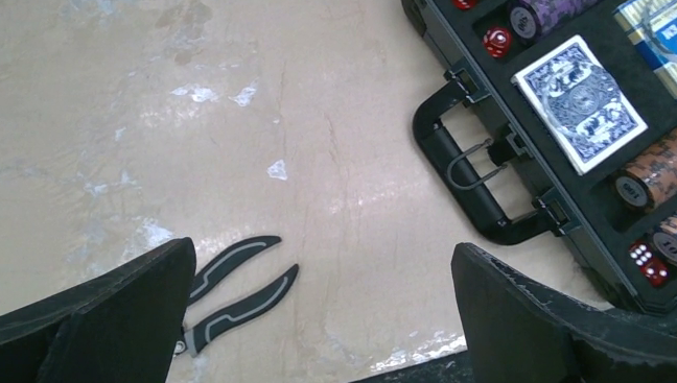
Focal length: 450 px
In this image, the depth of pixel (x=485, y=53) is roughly 34.4 centimetres.
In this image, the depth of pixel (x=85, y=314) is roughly 8.5 centimetres.
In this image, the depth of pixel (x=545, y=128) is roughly 33.7 centimetres.
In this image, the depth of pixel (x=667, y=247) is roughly 33.6 centimetres.
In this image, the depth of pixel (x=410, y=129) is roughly 38.8 centimetres.
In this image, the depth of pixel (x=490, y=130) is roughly 37.7 centimetres.
